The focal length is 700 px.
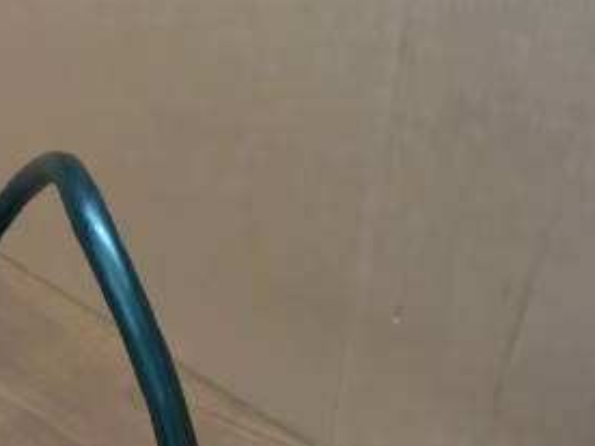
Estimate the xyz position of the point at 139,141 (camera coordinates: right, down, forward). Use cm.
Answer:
(-17.2, -8.9, 74.4)

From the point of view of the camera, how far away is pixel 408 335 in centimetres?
63.6

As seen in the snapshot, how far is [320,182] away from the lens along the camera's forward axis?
0.617 meters

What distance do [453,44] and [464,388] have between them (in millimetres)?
298

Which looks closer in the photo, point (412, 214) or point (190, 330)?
point (412, 214)

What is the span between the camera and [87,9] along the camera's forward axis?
69.8 centimetres

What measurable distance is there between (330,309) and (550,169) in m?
0.261

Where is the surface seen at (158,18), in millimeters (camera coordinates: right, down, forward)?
(-130, -191, 645)

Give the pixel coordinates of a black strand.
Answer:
(59, 175)

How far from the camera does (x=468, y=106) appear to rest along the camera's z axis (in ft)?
1.659

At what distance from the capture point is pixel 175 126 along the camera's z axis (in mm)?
697

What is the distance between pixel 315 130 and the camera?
59.4cm

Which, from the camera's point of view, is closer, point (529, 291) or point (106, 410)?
point (529, 291)

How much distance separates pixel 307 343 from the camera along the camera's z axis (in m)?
0.725

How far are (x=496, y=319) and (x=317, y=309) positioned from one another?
18.1cm

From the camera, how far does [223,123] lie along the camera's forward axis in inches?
25.79

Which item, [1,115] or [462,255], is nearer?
[462,255]

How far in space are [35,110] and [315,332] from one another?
0.445 meters
